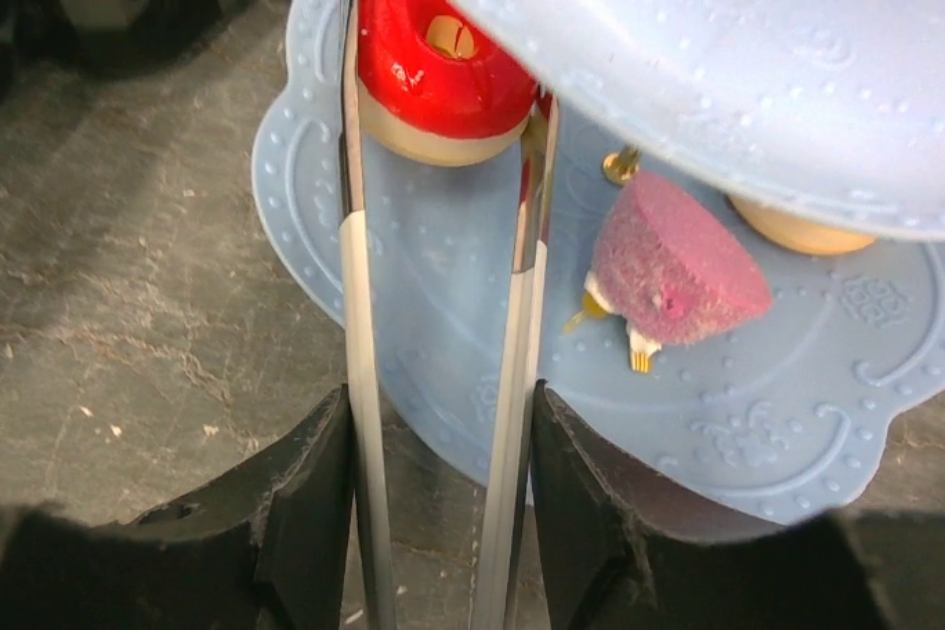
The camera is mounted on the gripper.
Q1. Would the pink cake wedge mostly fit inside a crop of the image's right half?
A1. Yes

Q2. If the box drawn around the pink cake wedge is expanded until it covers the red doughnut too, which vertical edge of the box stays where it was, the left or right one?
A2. Right

